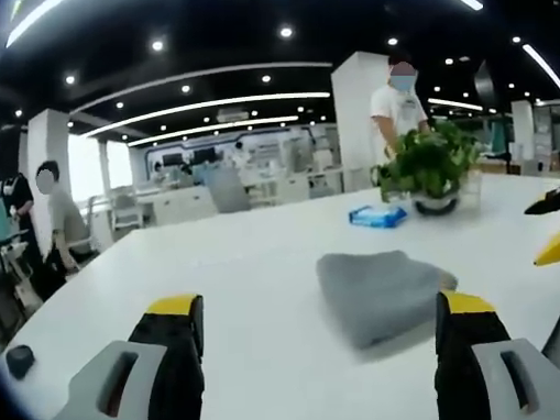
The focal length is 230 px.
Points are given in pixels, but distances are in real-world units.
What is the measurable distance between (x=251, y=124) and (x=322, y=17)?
10.551 ft

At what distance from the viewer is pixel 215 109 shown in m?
5.216

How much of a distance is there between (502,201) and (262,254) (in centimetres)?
91.7

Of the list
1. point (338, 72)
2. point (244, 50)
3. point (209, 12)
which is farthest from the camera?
point (338, 72)

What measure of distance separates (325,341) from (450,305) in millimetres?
229

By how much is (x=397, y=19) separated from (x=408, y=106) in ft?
8.209

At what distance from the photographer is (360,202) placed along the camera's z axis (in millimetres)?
1013

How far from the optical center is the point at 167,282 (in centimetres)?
49.0

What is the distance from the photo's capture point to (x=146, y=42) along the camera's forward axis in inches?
88.25

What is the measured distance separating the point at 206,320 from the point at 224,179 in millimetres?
1661

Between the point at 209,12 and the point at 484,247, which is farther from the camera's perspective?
the point at 209,12

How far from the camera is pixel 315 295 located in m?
0.378

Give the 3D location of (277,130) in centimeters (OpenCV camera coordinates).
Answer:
(-8.5, -189.6, 536.6)

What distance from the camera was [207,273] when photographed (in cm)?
52.5

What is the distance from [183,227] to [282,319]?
84.9 centimetres

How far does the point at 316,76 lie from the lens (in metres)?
4.510

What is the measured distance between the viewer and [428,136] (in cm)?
59.3

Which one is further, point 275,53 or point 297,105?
point 297,105

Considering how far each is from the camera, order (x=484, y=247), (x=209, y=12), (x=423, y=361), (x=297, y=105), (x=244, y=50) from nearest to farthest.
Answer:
(x=423, y=361)
(x=484, y=247)
(x=209, y=12)
(x=244, y=50)
(x=297, y=105)

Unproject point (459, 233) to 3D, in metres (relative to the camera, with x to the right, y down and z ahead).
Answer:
(0.457, 0.069, 0.471)

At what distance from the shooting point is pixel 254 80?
438.6 centimetres

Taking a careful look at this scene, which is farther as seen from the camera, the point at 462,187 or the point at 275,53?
the point at 275,53

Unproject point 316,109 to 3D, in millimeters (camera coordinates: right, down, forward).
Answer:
(833, -2448, 5266)
